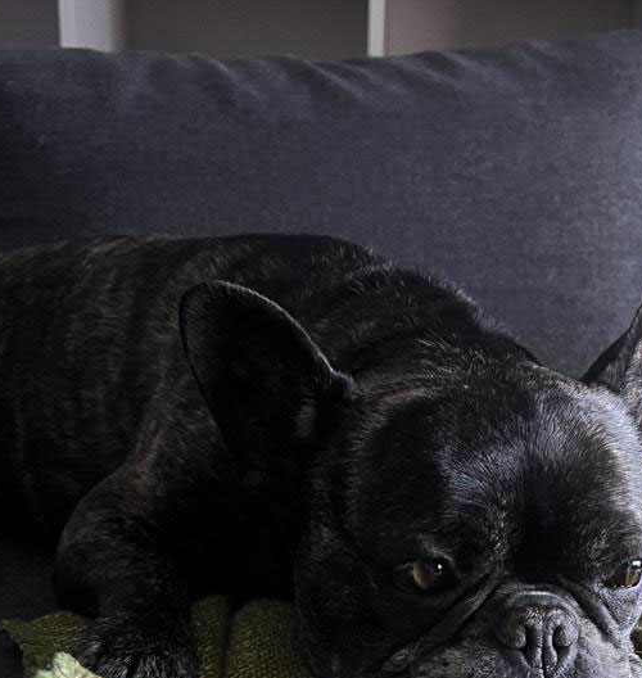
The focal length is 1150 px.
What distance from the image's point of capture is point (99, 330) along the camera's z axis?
53.5 inches

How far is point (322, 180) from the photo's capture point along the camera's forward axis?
1466 millimetres

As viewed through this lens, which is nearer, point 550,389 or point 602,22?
point 550,389

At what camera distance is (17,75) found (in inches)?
59.7

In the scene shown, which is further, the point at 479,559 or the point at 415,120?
the point at 415,120

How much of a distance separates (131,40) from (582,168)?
1.35 meters

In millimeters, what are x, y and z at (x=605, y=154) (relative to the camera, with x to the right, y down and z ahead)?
(368, -238, 1491)

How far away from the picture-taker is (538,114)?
151 centimetres

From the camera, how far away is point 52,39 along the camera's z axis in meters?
2.57

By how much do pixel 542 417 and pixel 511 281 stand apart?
0.55 meters

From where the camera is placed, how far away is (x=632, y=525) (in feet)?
2.94

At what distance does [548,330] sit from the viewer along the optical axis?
4.70 feet

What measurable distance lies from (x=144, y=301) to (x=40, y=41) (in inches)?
56.4

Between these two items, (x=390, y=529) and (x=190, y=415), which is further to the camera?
(x=190, y=415)

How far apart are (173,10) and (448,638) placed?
6.48ft

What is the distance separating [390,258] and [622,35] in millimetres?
487

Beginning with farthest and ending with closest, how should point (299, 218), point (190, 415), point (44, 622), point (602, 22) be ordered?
point (602, 22), point (299, 218), point (190, 415), point (44, 622)

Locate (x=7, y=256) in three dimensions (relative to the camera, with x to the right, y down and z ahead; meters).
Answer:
(-0.38, -0.10, 1.49)

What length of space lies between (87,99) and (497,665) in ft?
3.20

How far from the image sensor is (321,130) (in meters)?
1.48

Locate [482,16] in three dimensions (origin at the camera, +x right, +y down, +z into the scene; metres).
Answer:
(0.35, -0.69, 2.53)

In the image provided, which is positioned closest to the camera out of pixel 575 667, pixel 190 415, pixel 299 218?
pixel 575 667

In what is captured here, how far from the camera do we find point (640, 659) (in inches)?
34.0
